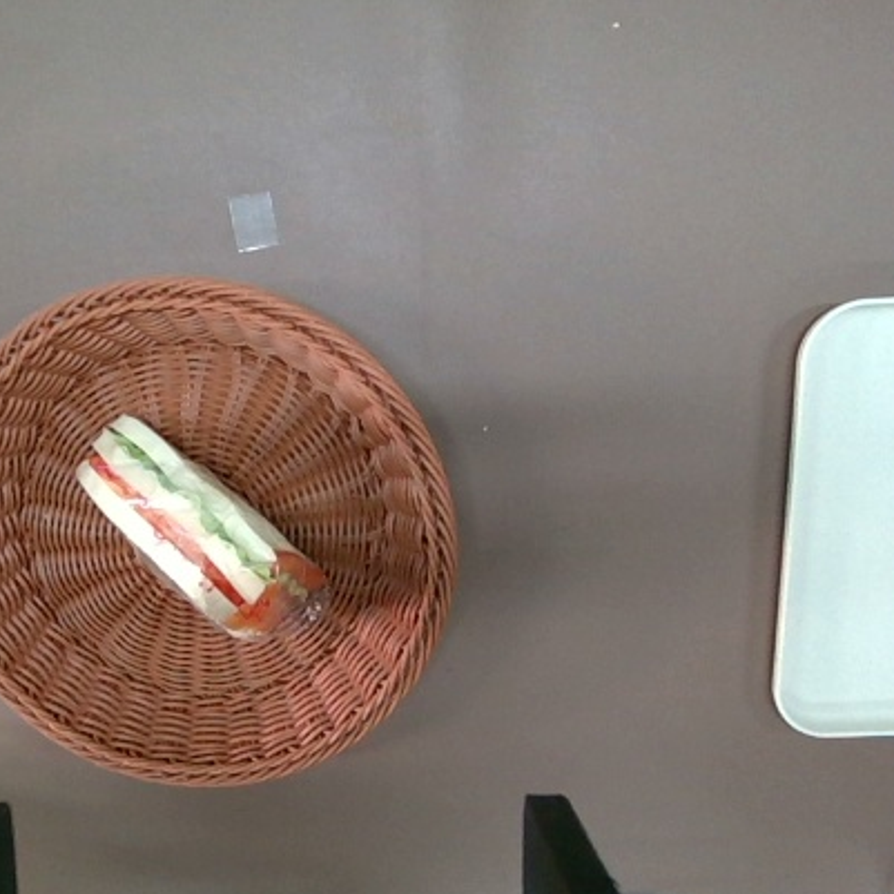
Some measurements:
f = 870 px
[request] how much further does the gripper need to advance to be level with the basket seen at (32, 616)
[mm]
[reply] 359 millimetres
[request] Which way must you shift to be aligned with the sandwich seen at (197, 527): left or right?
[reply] left
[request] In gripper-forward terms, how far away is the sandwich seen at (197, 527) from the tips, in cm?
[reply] 26.8 centimetres
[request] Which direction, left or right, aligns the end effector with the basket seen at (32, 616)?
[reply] left
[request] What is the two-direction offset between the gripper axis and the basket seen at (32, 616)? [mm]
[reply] left: 167 millimetres; down: 83 millimetres
